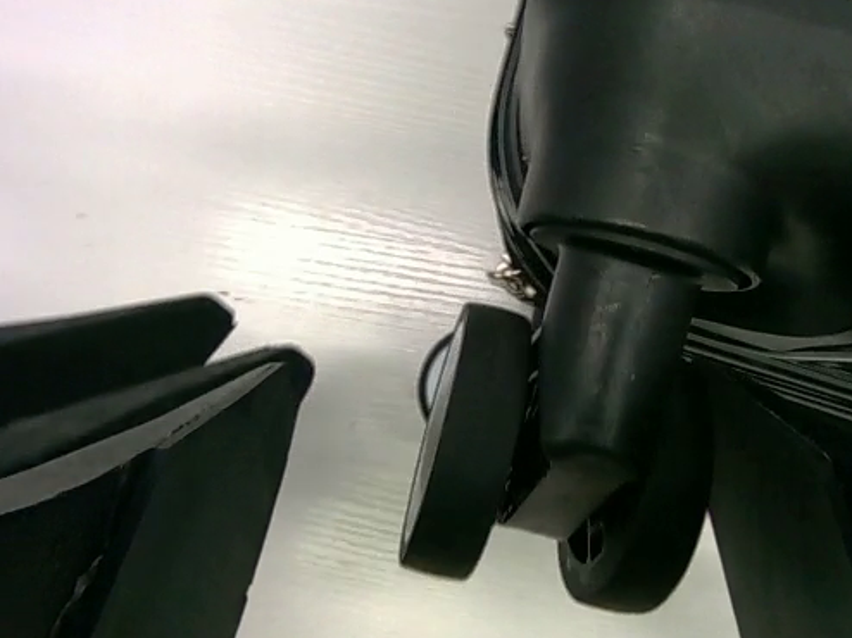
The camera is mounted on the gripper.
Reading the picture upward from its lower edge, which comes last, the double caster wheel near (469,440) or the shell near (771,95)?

the shell

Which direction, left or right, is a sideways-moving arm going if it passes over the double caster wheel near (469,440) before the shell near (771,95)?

right

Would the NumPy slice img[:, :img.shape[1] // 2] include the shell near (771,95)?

no

